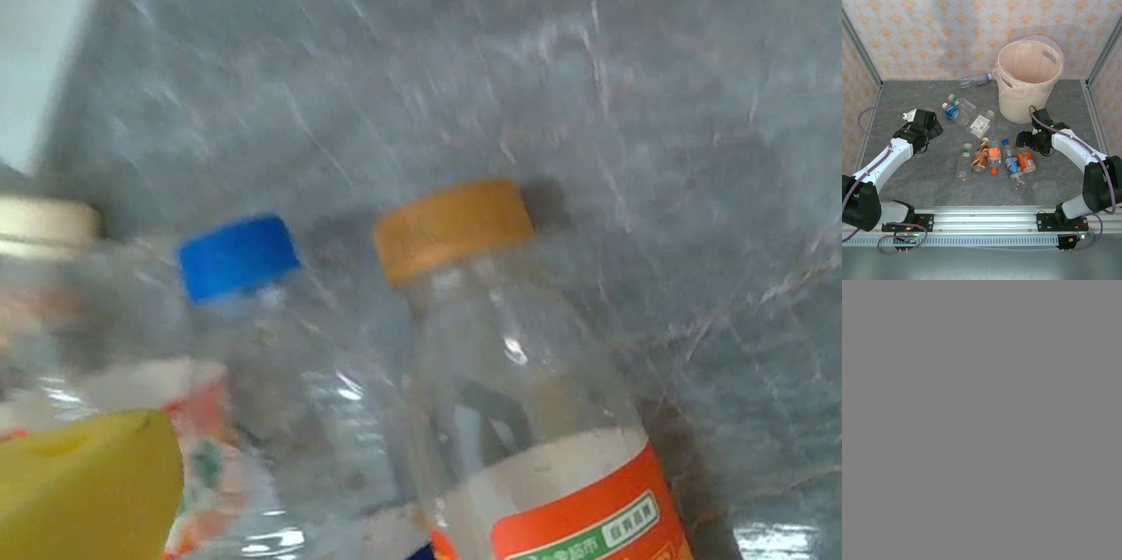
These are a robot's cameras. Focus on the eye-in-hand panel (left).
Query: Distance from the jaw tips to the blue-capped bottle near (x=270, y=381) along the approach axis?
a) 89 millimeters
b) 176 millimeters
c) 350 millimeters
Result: a
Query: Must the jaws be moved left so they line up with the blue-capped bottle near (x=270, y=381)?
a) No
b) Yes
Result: b
